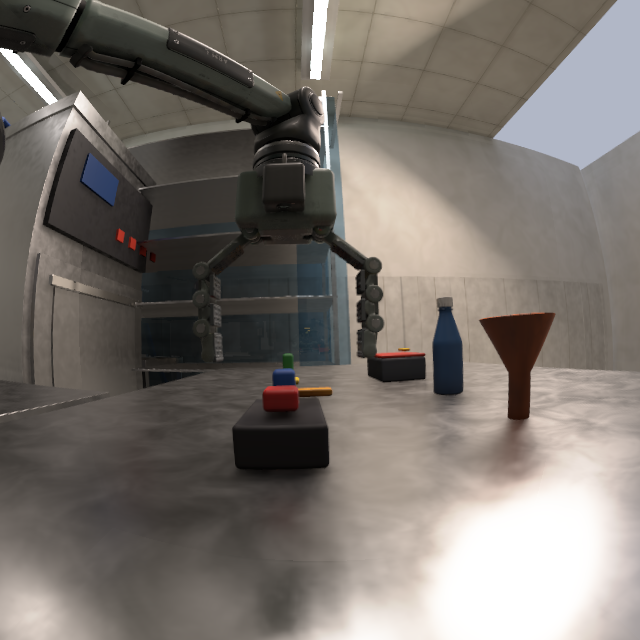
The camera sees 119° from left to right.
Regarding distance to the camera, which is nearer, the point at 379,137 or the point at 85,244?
the point at 85,244

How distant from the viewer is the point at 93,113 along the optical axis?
1234 millimetres

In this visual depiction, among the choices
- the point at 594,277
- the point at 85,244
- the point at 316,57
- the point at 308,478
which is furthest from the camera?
the point at 594,277

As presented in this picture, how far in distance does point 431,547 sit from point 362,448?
0.483 ft

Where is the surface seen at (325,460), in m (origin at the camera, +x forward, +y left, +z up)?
(0.205, -0.004, -0.101)

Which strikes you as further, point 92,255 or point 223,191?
point 223,191

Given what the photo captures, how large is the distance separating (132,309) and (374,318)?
2259mm

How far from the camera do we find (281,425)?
0.208 metres

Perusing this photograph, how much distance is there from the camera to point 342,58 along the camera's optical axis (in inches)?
93.80

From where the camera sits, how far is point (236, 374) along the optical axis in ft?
3.300

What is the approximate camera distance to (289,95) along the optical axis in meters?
0.242

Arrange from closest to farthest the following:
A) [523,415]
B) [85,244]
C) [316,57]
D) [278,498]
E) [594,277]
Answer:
[278,498], [523,415], [85,244], [316,57], [594,277]

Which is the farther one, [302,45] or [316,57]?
[316,57]

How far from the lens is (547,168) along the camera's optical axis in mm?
3566

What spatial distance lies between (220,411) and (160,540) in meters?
0.314

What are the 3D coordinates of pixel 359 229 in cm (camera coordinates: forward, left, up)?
(324.9, -43.3, 99.3)

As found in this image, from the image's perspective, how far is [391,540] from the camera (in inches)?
4.37

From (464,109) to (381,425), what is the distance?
14.191 ft

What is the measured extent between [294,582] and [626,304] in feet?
19.178

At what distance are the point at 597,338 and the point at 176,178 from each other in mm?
6071

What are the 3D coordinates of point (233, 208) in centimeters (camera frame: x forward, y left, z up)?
(264.6, 80.3, 103.5)

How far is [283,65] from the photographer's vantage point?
96.79 inches

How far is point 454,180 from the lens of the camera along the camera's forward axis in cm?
339.4
